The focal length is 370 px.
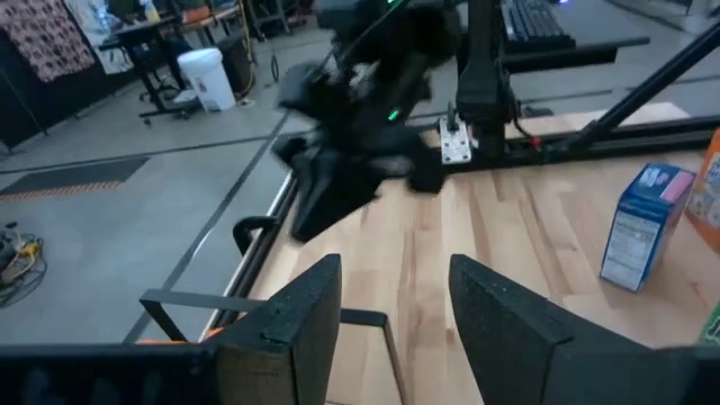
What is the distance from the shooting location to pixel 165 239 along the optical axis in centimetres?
222.3

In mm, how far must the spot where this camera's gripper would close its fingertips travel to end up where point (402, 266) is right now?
401

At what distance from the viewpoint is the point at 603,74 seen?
294.6 centimetres

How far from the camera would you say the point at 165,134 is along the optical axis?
3.758 m

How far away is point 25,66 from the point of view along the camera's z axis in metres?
4.148

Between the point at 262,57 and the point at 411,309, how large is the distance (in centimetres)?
550.1

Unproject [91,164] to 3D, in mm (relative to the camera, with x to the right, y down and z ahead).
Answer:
(-2600, -394, 3454)

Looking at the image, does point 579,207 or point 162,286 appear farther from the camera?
point 162,286

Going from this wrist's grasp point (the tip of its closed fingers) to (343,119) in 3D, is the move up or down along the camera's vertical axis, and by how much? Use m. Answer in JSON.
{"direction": "up", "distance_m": 0.089}

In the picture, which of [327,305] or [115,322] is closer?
[327,305]

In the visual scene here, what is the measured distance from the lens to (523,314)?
6.8 cm

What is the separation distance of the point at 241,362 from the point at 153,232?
2.634m

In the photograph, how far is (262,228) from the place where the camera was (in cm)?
60.7

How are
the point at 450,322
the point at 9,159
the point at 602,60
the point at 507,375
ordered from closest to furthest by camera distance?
the point at 507,375 → the point at 450,322 → the point at 602,60 → the point at 9,159

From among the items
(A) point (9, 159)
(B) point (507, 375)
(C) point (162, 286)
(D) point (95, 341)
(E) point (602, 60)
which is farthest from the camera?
(A) point (9, 159)

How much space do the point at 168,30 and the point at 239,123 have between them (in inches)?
56.67

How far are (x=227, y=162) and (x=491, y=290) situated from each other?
10.163 feet

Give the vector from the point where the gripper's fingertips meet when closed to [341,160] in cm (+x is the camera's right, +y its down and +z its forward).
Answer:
(-2.7, -5.5, 17.4)

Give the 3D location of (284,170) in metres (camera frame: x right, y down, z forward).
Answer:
(-0.566, -0.254, 2.611)

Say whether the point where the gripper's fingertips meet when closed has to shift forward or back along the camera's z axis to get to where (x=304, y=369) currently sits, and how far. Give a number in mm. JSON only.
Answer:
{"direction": "back", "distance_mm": 45}

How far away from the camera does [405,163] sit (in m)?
0.256

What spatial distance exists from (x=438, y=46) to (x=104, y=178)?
12.006 ft

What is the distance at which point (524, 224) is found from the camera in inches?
20.40

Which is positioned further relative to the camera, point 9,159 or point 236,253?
point 9,159

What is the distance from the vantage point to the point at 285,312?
0.069m

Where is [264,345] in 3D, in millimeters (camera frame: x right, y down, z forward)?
(-15, 22, 57)

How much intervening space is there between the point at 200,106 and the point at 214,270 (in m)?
2.952
